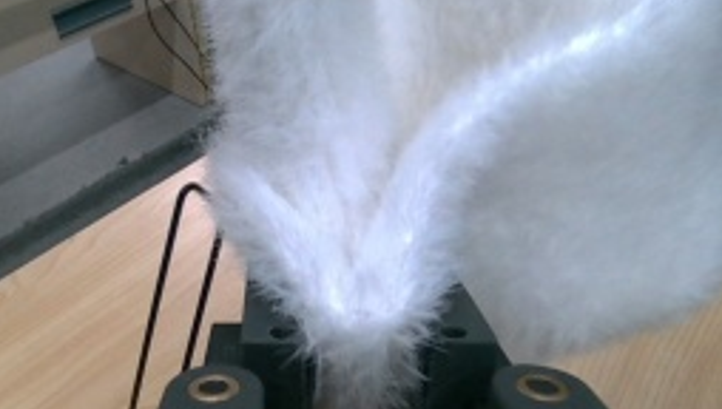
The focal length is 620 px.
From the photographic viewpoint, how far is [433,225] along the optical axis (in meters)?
0.097

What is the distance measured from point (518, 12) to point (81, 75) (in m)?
2.085

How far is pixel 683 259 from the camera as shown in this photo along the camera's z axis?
0.128m

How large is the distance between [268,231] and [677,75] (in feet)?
0.241

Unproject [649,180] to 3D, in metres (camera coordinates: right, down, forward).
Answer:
(0.051, -0.004, 0.119)

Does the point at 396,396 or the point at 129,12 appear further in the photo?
the point at 129,12

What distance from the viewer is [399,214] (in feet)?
0.315

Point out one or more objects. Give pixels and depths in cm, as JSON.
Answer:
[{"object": "white fabric", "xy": [473, 129], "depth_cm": 10.1}]

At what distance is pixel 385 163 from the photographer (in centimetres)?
10.0

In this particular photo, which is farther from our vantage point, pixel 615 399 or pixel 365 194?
pixel 615 399

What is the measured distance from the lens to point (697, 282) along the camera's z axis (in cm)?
13.1

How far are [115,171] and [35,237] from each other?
0.276 m

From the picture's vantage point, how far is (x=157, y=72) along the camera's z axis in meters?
1.854

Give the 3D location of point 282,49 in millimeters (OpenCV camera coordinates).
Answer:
(-12, -23, 92)

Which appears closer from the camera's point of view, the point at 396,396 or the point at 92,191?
the point at 396,396

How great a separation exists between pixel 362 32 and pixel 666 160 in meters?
0.062

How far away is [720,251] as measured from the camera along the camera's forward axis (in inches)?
5.12

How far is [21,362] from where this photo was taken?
387 mm
